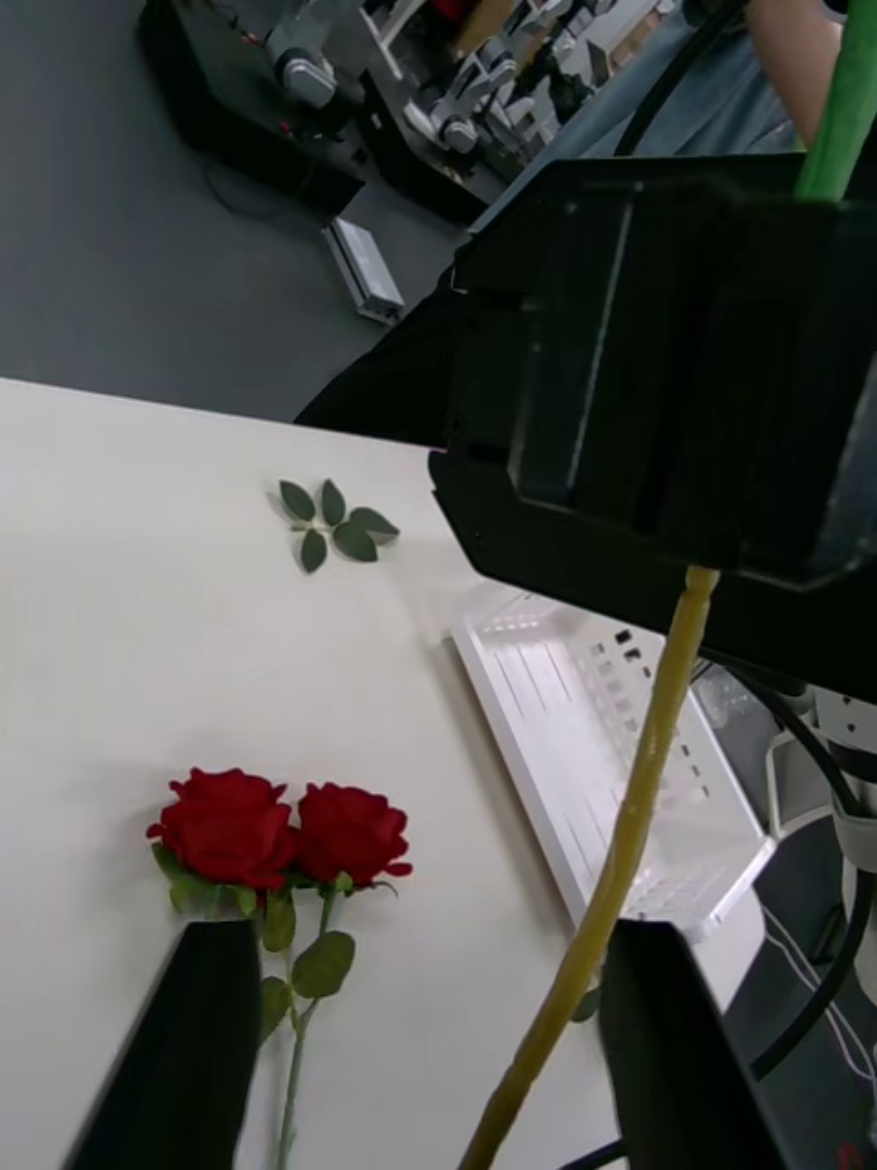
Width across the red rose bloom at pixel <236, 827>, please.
Roughly 8.0 cm.
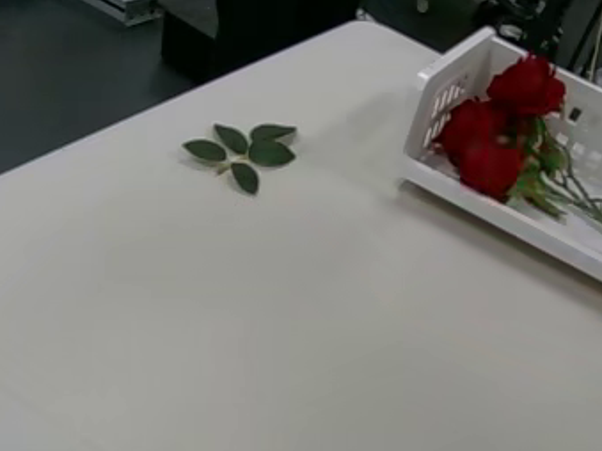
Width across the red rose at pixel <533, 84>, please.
Roughly 7.0 cm.
